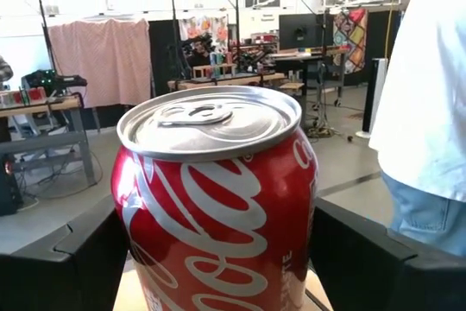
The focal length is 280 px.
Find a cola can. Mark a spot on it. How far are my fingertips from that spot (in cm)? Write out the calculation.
Where the fingertips would meet: pixel (222, 202), depth: about 10.9 cm
Cola can: pixel (215, 215), depth: about 6.7 cm
Forward = object depth - fingertip depth = 6.7 - 10.9 = -4.2 cm
Right of the fingertips: about -0.6 cm
Down from the fingertips: about -0.4 cm
Distance = sqrt(forward^2 + right^2 + down^2) = sqrt((-4.2)^2 + (-0.6)^2 + (-0.4)^2) = 4.3 cm
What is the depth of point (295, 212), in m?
0.07
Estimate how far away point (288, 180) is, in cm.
7.1
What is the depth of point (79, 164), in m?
3.18
